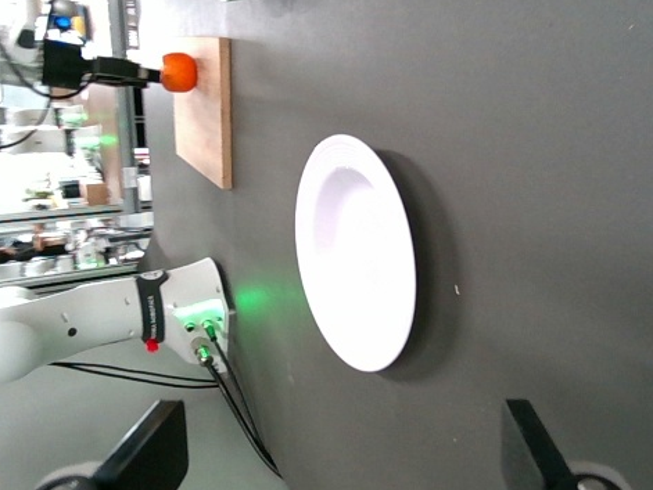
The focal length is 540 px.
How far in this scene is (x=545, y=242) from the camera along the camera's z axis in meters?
0.333

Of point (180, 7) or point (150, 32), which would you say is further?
point (150, 32)

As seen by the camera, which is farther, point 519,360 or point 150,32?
point 150,32

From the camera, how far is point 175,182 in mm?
1258

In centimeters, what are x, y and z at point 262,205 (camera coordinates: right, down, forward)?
(-9.0, -5.7, 77.5)

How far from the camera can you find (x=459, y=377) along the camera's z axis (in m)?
0.428

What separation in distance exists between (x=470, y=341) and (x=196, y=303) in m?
0.660

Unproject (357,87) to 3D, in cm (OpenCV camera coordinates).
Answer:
(3.0, -15.2, 51.2)

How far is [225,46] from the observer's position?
82.5 cm

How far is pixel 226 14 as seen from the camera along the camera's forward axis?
2.660ft

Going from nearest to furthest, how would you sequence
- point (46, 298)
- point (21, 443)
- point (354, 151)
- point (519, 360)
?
point (519, 360) → point (354, 151) → point (46, 298) → point (21, 443)

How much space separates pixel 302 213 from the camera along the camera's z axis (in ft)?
1.897

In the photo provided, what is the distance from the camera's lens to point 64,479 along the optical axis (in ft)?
0.381

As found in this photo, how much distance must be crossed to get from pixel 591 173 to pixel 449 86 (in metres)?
0.138

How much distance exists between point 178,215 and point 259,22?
0.661 meters

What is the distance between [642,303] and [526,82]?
5.98 inches

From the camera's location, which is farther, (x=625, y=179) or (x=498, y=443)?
(x=498, y=443)

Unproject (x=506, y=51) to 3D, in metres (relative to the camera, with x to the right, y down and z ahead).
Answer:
(0.118, -0.127, 0.340)

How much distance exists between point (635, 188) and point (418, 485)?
352 millimetres

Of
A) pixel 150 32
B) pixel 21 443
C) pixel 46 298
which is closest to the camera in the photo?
pixel 46 298

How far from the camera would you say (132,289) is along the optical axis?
0.944m

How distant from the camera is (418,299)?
467 mm

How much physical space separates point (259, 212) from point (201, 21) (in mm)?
387
